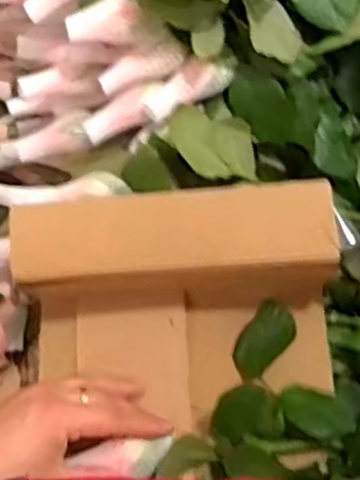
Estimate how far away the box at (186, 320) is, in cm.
47.3
